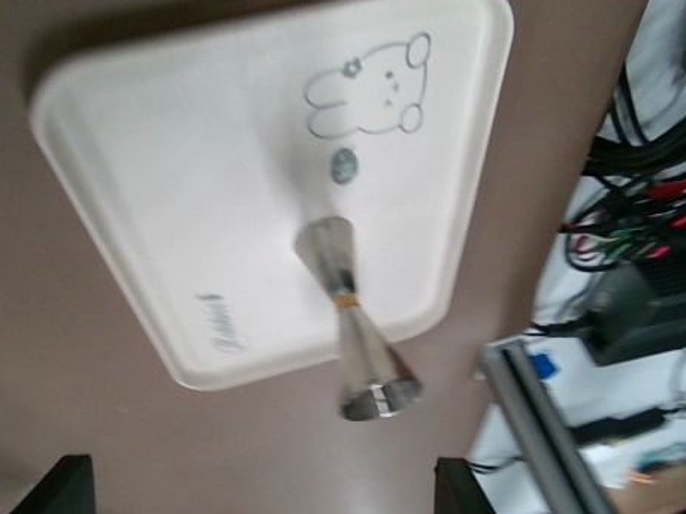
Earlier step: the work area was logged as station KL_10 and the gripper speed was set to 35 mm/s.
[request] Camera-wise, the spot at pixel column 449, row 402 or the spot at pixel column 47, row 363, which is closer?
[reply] The spot at pixel column 47, row 363
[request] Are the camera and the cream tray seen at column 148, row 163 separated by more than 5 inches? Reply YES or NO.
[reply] YES
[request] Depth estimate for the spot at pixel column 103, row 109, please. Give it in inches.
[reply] 9.8 inches
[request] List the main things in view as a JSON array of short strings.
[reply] ["white tray with a cartoon drawing", "silver hourglass-shaped metal object", "brown tabletop", "tangled cables", "black box-shaped device", "metal rail", "dark gripper fingers"]
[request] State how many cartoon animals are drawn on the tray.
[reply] One.
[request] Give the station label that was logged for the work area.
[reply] The work area was logged as station KL_10.
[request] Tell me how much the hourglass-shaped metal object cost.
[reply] Can't tell from the photo.
